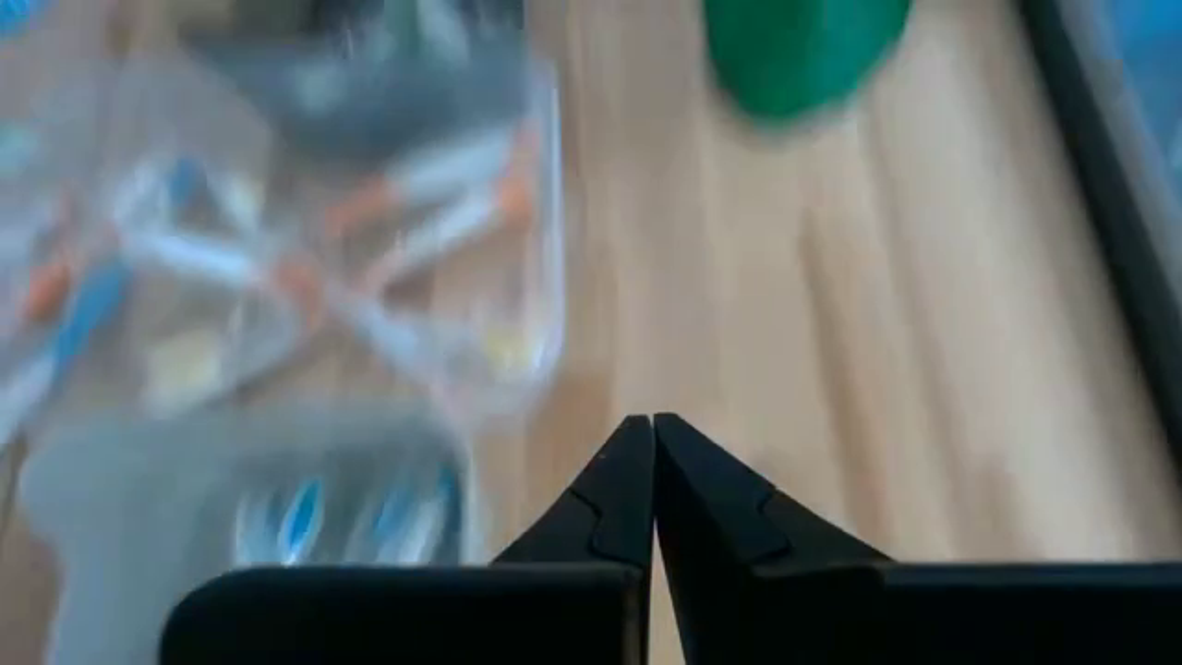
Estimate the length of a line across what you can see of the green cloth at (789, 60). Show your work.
Actual size ≈ 8.9 cm
Opposite edges: (713, 60), (878, 60)
Apparent size = 878 − 713 = 165 px
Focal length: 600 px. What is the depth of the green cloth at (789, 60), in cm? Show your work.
Depth = focal length × actual size / apparent size = 600 × 8.9 / 165 = 32.4 cm
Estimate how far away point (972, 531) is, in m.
0.25
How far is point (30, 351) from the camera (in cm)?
27.4
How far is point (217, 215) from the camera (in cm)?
29.5
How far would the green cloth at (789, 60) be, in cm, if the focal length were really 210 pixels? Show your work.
Depth = focal length × actual size / apparent size = 210 × 8.9 / 165 = 11.3 cm
